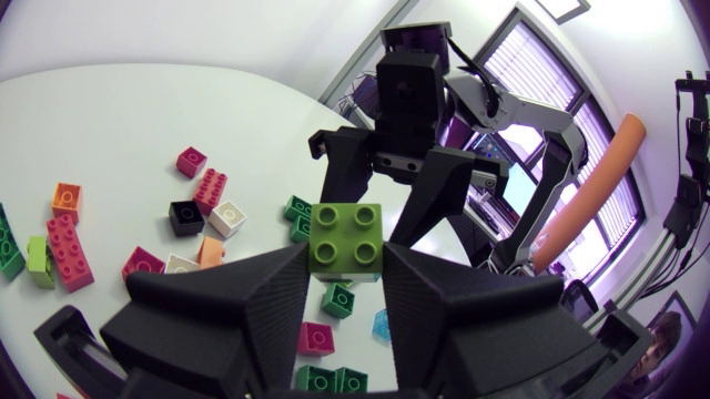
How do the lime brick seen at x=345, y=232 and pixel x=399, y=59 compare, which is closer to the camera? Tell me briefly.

Going with the lime brick seen at x=345, y=232.

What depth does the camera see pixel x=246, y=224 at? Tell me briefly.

Close to 29.9 centimetres.

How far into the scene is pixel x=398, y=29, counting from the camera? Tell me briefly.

It's roughly 19.2 centimetres from the lens.

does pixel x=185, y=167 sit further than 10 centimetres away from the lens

yes

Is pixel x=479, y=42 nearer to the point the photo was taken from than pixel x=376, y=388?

no

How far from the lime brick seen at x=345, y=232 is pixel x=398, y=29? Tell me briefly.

Approximately 18.4 centimetres.

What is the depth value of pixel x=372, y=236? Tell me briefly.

That's 10.6 centimetres.

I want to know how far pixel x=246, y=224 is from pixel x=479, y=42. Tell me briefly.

About 235.5 centimetres.

